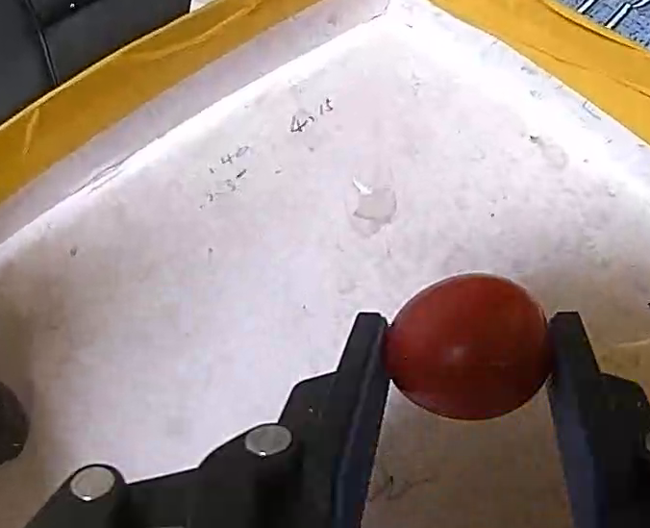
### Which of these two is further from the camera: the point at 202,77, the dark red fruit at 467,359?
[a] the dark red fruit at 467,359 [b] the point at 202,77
b

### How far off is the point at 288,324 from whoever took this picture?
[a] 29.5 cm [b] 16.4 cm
b

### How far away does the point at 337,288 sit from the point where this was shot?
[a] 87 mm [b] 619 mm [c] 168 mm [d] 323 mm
c

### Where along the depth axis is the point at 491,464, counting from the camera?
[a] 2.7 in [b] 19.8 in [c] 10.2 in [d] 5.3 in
d

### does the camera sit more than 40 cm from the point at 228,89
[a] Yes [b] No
b

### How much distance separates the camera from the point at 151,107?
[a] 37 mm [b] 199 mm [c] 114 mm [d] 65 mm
b

